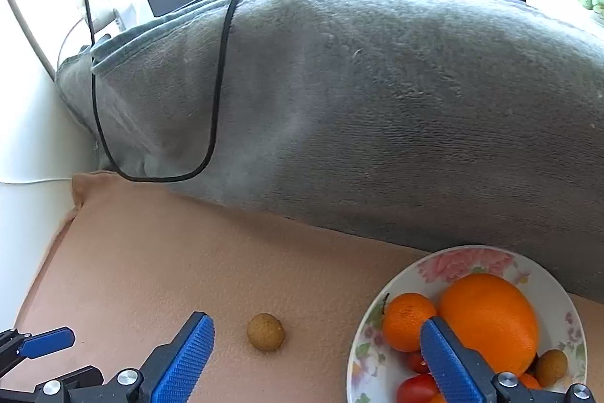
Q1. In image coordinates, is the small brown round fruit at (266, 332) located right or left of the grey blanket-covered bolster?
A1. Left

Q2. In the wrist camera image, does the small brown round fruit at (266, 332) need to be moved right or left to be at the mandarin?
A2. Right

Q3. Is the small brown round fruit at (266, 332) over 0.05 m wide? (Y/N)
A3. N

